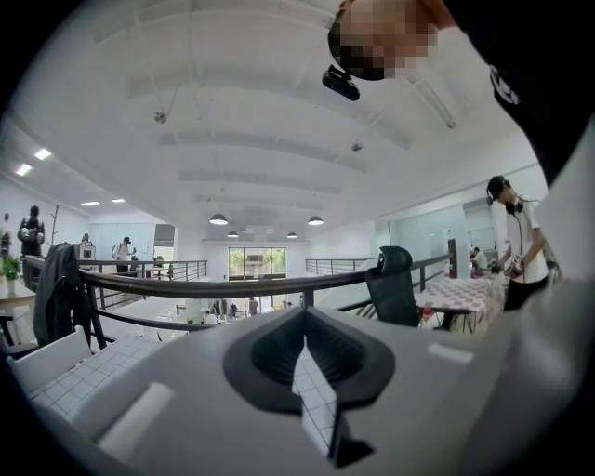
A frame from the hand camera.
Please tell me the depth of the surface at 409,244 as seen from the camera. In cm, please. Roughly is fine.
429 cm.
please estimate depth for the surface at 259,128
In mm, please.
2262 mm.
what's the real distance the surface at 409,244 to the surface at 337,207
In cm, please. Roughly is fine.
296 cm.
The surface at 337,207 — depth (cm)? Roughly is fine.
502 cm.
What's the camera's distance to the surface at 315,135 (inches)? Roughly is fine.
98 in.
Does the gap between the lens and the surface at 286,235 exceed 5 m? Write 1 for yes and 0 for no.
1
